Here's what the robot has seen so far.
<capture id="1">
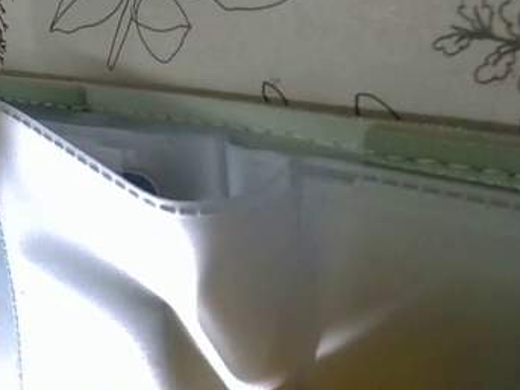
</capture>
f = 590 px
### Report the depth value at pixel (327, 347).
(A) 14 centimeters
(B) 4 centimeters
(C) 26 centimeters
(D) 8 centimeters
D

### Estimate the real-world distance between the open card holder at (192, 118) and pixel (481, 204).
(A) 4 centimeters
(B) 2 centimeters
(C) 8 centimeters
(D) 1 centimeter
A

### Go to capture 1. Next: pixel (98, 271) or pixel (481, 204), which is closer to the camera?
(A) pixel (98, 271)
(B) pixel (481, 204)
B

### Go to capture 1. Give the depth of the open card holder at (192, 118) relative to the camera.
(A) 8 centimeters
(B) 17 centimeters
A

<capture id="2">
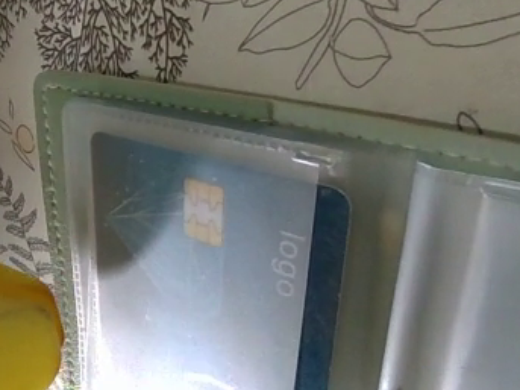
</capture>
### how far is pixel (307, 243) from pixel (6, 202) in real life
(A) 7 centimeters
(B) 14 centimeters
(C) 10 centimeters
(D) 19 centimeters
C

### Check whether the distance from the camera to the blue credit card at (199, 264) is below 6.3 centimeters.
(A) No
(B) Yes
A

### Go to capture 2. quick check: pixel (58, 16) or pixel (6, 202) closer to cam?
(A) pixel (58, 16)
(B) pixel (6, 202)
A

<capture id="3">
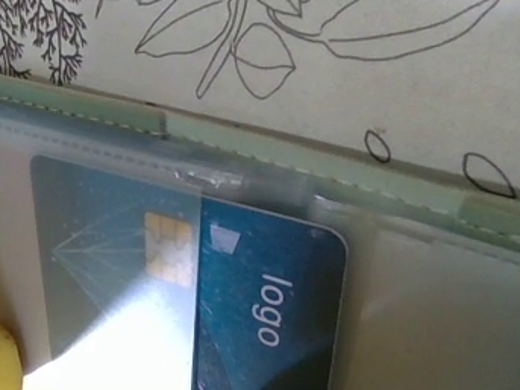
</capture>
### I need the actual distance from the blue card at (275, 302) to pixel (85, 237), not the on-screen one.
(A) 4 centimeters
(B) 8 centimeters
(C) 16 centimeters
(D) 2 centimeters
A

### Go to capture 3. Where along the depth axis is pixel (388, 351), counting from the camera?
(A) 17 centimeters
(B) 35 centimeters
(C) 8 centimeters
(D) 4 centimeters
C

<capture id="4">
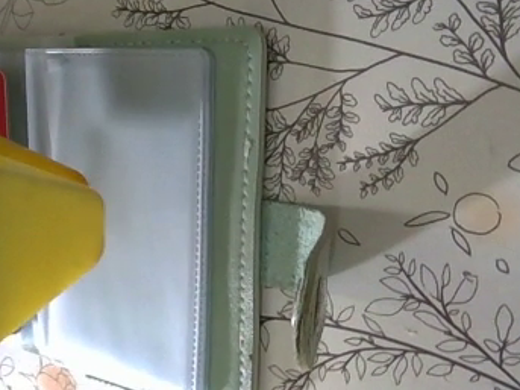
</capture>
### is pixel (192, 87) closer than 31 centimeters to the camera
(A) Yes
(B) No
A

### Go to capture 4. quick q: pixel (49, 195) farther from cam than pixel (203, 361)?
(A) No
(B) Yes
A

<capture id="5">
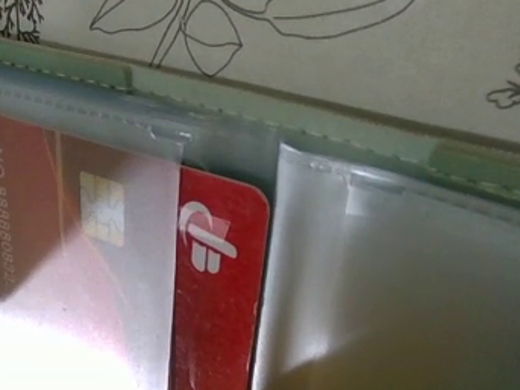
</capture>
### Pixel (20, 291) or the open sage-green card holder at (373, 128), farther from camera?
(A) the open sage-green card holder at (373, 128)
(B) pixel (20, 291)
B

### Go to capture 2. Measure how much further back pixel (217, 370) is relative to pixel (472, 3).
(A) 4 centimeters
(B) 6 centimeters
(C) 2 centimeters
A

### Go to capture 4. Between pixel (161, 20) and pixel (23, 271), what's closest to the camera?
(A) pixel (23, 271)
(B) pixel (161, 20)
A

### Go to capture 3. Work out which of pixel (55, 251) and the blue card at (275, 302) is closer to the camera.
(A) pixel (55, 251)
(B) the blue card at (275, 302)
B

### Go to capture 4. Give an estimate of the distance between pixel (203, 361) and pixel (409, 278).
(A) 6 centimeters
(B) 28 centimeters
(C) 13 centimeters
A

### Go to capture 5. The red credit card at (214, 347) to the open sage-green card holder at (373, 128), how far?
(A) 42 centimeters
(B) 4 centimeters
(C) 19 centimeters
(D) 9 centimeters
B

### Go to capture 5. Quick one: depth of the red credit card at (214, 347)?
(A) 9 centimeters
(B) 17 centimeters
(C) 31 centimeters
A

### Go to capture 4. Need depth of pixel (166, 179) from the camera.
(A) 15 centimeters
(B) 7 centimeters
A

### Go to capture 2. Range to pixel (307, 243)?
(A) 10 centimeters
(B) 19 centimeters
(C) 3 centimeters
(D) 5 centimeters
A

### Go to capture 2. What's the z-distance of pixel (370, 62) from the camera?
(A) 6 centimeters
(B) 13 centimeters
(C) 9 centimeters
C

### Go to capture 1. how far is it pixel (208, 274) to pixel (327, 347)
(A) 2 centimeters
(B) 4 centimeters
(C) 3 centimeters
A

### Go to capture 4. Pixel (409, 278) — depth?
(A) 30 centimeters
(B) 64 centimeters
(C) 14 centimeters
C

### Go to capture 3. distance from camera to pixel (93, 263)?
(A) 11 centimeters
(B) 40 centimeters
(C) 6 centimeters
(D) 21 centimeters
A

